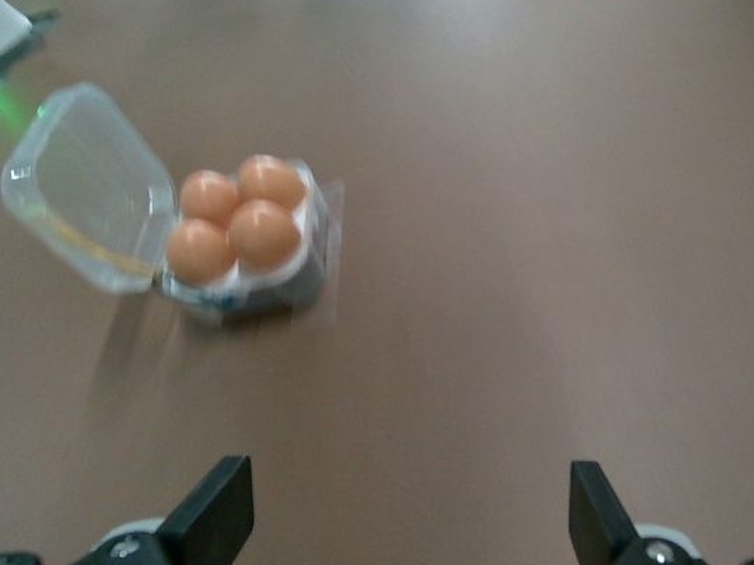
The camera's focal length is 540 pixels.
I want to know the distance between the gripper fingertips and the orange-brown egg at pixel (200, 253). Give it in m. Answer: I estimate 0.223 m.
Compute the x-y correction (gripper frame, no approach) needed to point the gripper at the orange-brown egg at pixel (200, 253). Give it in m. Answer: Shift 0.137 m left and 0.053 m up.
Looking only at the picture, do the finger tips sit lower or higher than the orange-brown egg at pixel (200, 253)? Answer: In the picture, the finger tips appear lower than the orange-brown egg at pixel (200, 253).
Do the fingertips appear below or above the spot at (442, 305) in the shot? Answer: In the shot, the fingertips are below the spot at (442, 305).
